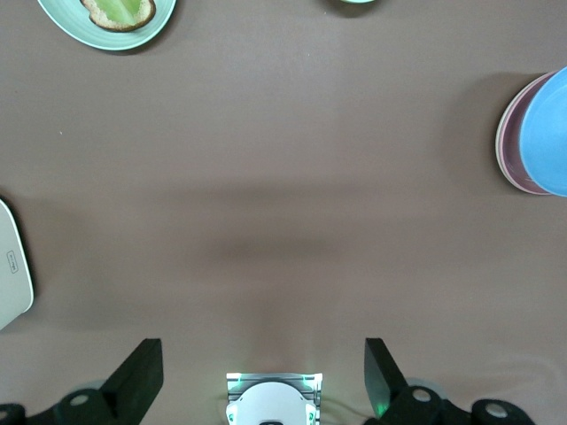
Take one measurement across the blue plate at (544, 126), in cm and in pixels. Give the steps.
True size ≈ 15.1 cm
Opposite edges: (543, 86), (543, 188)
Apparent size = 188 − 86 = 102 px
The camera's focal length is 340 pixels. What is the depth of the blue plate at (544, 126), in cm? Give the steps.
Distance = focal length × true size ÷ apparent size = 340 × 15.1 ÷ 102 = 50.3 cm
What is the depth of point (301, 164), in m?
0.567
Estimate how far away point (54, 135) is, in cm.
53.9
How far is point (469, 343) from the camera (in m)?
0.691
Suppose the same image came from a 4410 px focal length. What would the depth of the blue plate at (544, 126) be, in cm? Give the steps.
Distance = focal length × true size ÷ apparent size = 4410 × 15.1 ÷ 102 = 652.9 cm
